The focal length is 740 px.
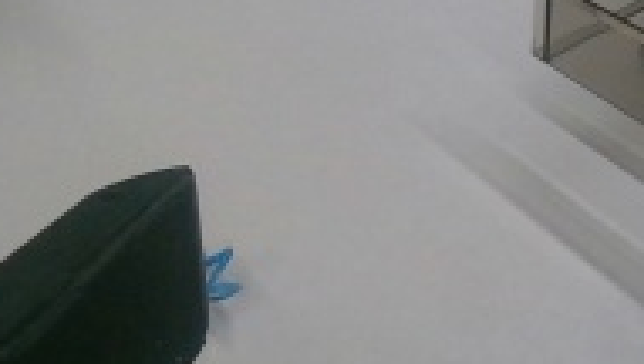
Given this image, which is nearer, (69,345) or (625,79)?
(69,345)

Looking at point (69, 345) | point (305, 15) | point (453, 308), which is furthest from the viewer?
point (305, 15)

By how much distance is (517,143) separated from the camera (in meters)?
0.26

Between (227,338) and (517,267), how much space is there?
0.09 metres

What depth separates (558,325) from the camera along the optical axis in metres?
0.20

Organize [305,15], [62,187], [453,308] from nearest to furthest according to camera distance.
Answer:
[453,308]
[62,187]
[305,15]

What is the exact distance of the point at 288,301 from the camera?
0.21m

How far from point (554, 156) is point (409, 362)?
97mm

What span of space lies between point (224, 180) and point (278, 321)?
6.4 cm

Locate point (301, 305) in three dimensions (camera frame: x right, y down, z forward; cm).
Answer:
(-0.5, 3.5, 21.2)

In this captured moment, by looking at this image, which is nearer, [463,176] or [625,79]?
[625,79]

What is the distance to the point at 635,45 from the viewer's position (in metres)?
0.20

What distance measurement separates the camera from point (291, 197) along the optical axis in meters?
0.25

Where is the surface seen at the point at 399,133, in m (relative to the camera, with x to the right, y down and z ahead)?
(0.029, -0.018, 0.266)

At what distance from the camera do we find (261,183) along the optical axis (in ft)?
0.83

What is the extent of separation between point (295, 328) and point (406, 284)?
0.03 meters

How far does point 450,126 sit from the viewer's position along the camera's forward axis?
26.6cm

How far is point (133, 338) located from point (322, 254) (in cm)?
14.8

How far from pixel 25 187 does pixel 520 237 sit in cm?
16.3

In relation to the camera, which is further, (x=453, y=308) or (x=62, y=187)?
(x=62, y=187)

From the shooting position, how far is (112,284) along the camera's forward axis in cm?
7.5

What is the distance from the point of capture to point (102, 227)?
81mm

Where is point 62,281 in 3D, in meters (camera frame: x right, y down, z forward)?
(-0.023, 0.009, 0.071)
